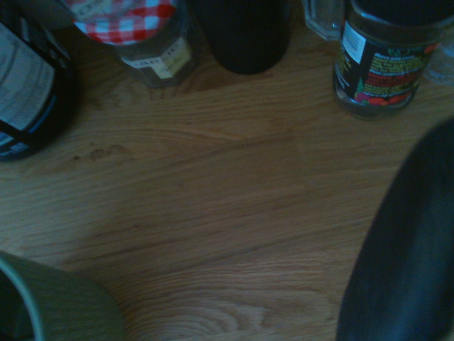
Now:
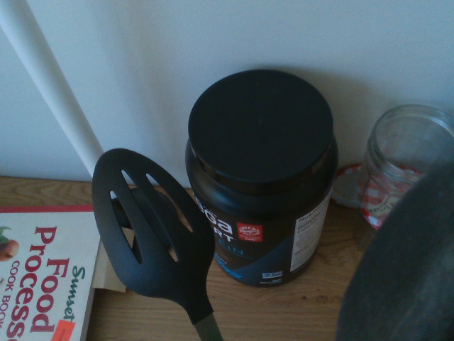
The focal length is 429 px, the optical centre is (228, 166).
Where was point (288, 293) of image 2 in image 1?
[57, 158]
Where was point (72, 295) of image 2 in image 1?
out of view
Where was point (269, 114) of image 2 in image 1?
out of view
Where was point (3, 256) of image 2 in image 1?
out of view
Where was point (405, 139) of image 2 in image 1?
out of view
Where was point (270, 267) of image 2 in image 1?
out of view
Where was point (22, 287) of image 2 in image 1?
out of view
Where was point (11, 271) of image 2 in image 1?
out of view
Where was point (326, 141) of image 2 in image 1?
out of view
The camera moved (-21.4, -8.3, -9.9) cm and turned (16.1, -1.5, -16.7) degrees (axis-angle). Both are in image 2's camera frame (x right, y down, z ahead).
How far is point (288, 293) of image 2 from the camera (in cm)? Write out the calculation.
In image 1: (57, 158)
Lens distortion: small
With the camera's turn undone = (57, 158) rotated by (-16.1, 1.5, 16.7) degrees = (59, 230)
Disparity in x = 59 - 288 = -229 px
Pixels from centre = 59 - 228 = -169 px
Depth = (focal length * move right - pixels from centre * move ahead) / disparity = (429 * (-21.4) - (-169) * (-9.9)) / (-229) = (-9180.6 - 1673.1) / (-229) = -10853.7 / (-229) = 47.4 cm
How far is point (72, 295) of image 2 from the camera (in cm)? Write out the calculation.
In image 1: out of view, so can't triangulate
Estimated depth ~ 47.9 cm
